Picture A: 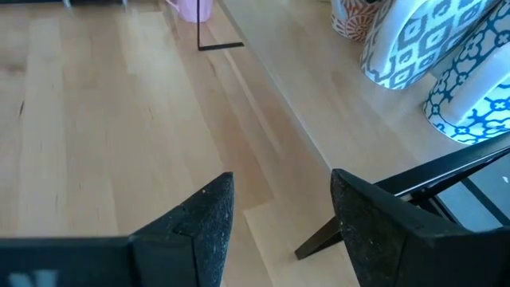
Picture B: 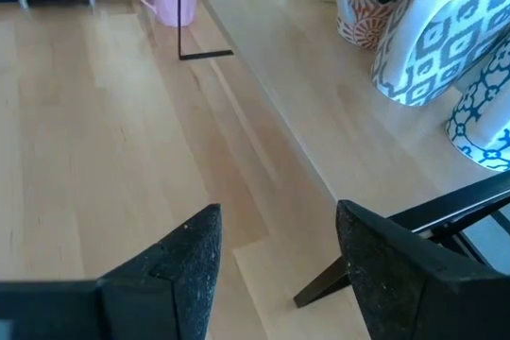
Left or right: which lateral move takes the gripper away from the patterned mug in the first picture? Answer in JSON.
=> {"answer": "left"}
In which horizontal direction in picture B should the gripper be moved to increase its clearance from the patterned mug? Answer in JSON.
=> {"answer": "left"}
